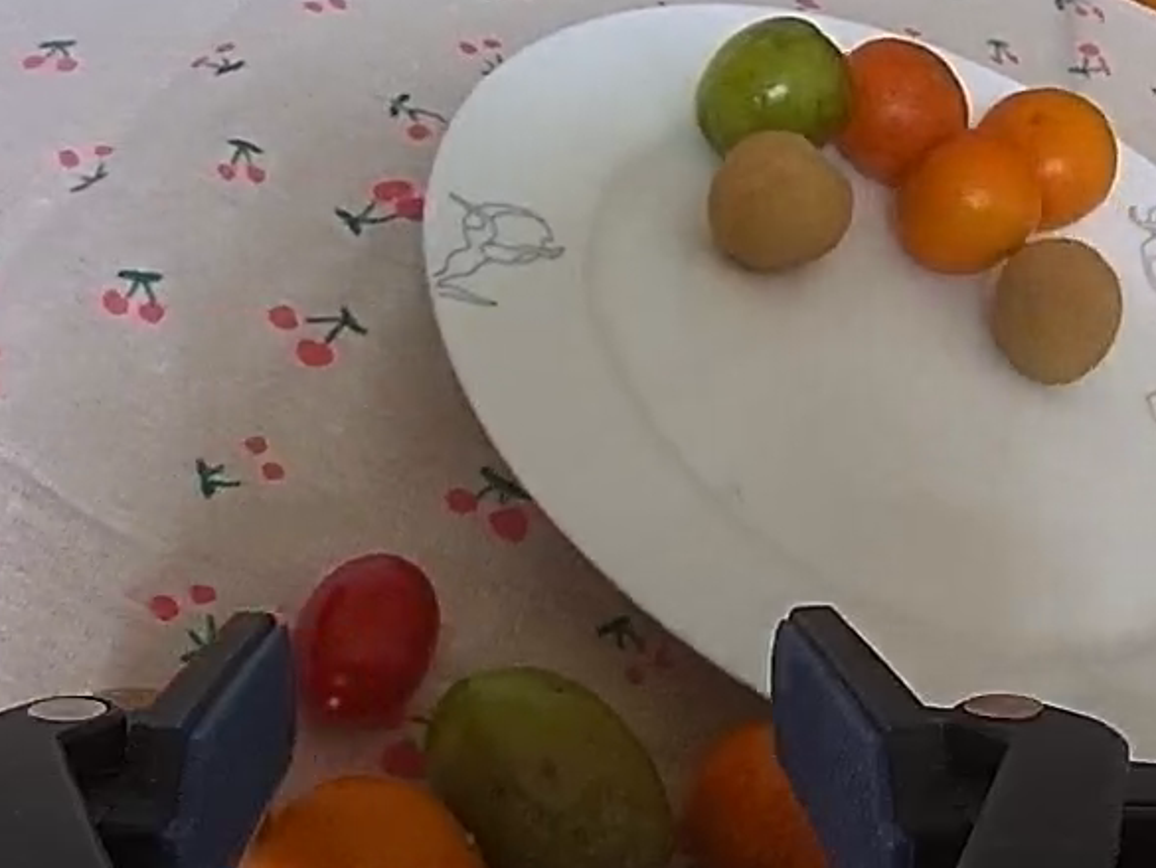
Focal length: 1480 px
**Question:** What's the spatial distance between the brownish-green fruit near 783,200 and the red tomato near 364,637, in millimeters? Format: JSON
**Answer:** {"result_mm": 123}

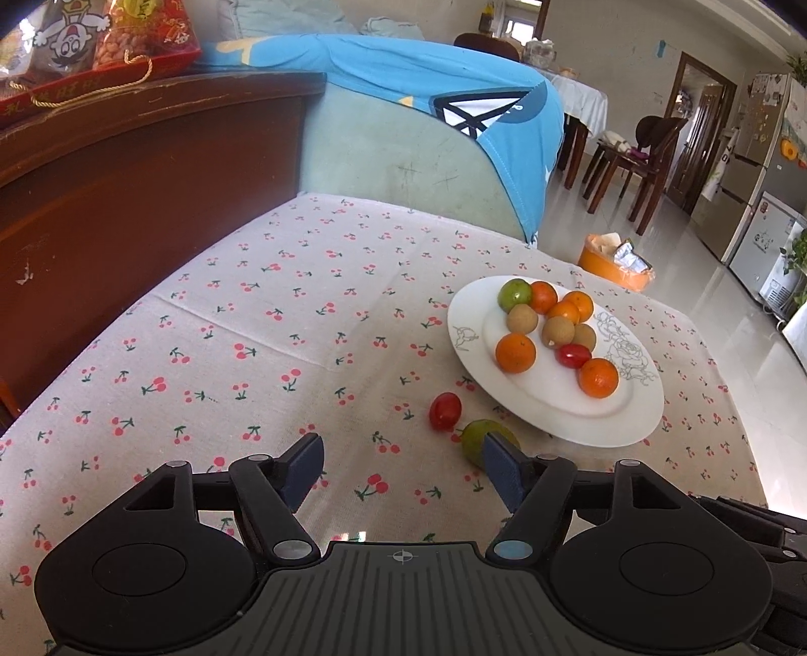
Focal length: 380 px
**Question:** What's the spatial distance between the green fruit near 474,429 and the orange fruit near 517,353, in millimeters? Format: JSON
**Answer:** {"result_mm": 78}

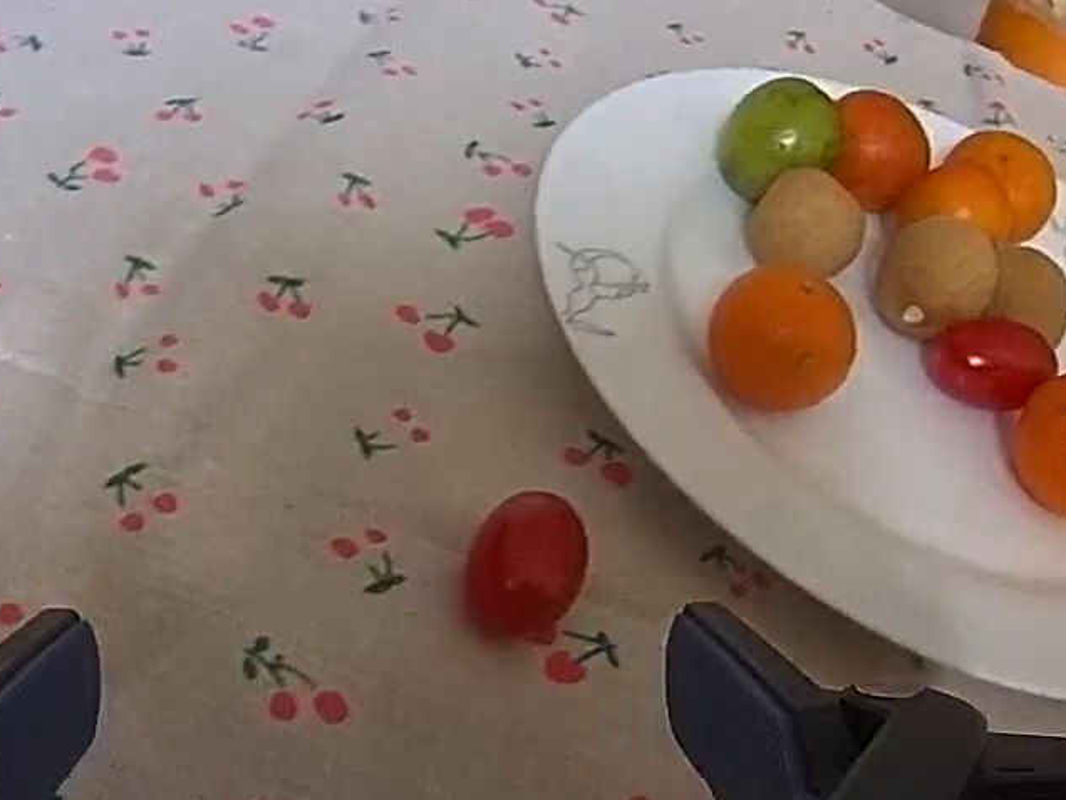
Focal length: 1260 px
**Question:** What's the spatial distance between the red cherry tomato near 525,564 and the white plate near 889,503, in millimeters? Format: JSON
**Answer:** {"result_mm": 85}

